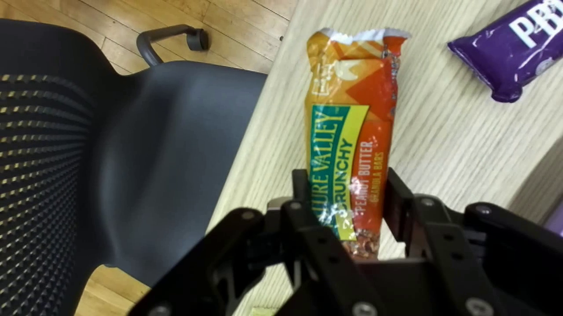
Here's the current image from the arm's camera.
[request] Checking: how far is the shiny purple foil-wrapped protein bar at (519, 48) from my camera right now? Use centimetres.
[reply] Approx. 16.6 cm
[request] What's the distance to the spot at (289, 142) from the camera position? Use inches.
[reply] Approx. 8.6 in
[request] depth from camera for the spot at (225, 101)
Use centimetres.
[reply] Approx. 50.7 cm
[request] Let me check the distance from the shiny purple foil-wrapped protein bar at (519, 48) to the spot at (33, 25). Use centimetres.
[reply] Approx. 34.2 cm
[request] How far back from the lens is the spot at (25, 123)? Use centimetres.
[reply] Approx. 32.6 cm
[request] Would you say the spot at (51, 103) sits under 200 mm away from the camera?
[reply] Nope
